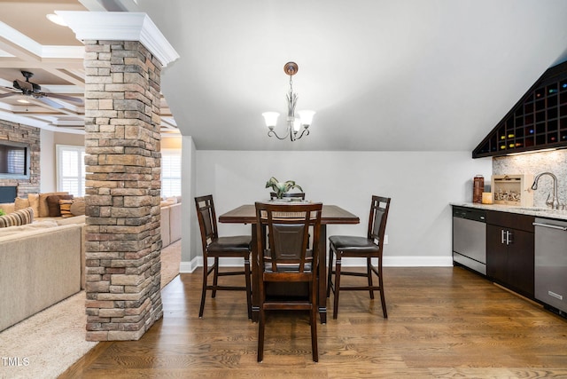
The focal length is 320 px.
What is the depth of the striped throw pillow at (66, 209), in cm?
592.6
